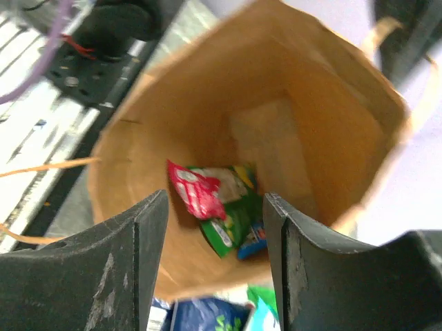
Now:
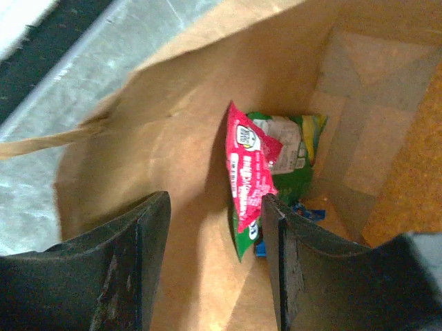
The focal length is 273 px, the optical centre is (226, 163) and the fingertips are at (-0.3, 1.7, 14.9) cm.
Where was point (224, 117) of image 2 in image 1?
[166, 167]
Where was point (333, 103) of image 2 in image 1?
[252, 152]
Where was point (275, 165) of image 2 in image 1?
[223, 195]
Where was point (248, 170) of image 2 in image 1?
[195, 192]
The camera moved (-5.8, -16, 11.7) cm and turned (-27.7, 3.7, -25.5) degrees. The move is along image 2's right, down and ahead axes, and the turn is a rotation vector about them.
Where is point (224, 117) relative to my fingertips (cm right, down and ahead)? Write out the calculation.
Same point in image 1: (166, 167)
Lens distortion: small
With the camera's turn undone = (166, 167) rotated by (27.7, -3.7, 25.5) degrees = (175, -9)
Parallax in y = -9 - 117 = -126 px
Pixels from centre = -9 - 163 = -172 px
Depth = (focal length · move down - pixels from centre · move ahead) / parallax = (273 · (-16) - (-172) · 11.7) / (-126) = (-4368 - (-2012.4)) / (-126) = -2355.6 / (-126) = 18.7 cm
Right of the camera = (x - centre x) · depth / focal length = (224 - 226) · 18.7 / 273 = -0.1 cm
Down from the camera = (y - centre y) · depth / focal length = (117 - 163) · 18.7 / 273 = -3.2 cm
From the fingertips = (right, down, depth) - fingertips = (-0.1, -3.2, 18.7) - (-0.3, 1.7, 14.9) = (0.2, -4.9, 3.8) cm
Between the fingers? no
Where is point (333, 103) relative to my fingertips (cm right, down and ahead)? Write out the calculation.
Same point in image 1: (252, 152)
Lens distortion: small
With the camera's turn undone = (252, 152) rotated by (27.7, -3.7, 25.5) degrees = (271, 22)
Parallax in y = 22 - 103 = -81 px
Pixels from centre = 22 - 163 = -141 px
Depth = (focal length · move down - pixels from centre · move ahead) / parallax = (273 · (-16) - (-141) · 11.7) / (-81) = (-4368 - (-1649.7)) / (-81) = -2718.3 / (-81) = 33.6 cm
Right of the camera = (x - centre x) · depth / focal length = (333 - 226) · 33.6 / 273 = 13.2 cm
Down from the camera = (y - centre y) · depth / focal length = (103 - 163) · 33.6 / 273 = -7.4 cm
From the fingertips = (right, down, depth) - fingertips = (13.2, -7.4, 33.6) - (-0.3, 1.7, 14.9) = (13.5, -9.1, 18.7) cm
Between the fingers? no
